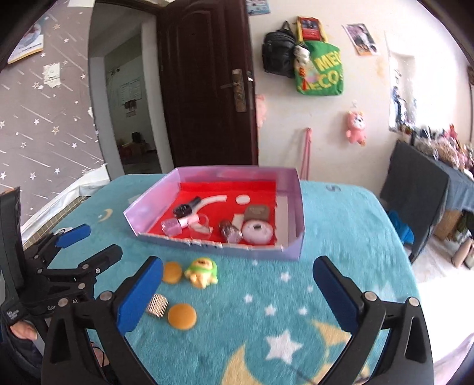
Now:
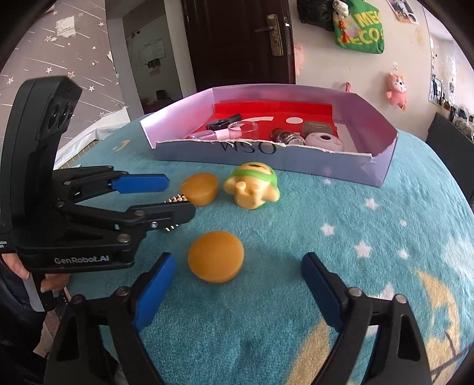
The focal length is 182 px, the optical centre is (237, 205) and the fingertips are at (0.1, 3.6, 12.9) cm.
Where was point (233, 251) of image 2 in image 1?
[190, 314]
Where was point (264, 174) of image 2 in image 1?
[207, 269]
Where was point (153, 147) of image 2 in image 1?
[136, 235]
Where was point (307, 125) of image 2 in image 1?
[248, 210]
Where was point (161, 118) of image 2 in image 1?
[139, 206]
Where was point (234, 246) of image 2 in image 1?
[190, 311]
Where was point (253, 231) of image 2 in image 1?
[203, 301]
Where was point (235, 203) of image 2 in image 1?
[191, 284]
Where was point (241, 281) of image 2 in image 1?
[197, 328]
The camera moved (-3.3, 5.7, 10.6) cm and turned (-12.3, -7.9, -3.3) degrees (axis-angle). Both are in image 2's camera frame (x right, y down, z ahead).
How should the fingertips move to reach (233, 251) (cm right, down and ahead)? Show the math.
Match in image 1: (190, 314)
Lens distortion: too large to triangulate
Estimated depth ≈ 11.3 cm
Right of the camera = (x - centre x) × depth / focal length = (233 - 237) × 11.3 / 182 = -0.2 cm
Down from the camera = (y - centre y) × depth / focal length = (251 - 205) × 11.3 / 182 = 2.9 cm
Offset = (right, down, depth) - fingertips = (-0.2, 2.9, 11.3) - (0.1, 3.6, 12.9) = (-0.3, -0.7, -1.6) cm
Would closing now pinch that exact spot? maybe
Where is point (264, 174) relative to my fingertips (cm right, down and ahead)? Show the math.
Match in image 1: (207, 269)
Lens distortion: too large to triangulate
Estimated depth ≈ 14.3 cm
Right of the camera = (x - centre x) × depth / focal length = (264 - 237) × 14.3 / 182 = 2.1 cm
Down from the camera = (y - centre y) × depth / focal length = (174 - 205) × 14.3 / 182 = -2.4 cm
Offset = (right, down, depth) - fingertips = (2.1, -2.4, 14.3) - (0.1, 3.6, 12.9) = (2.0, -6.0, 1.4) cm
Would closing now pinch that exact spot? no
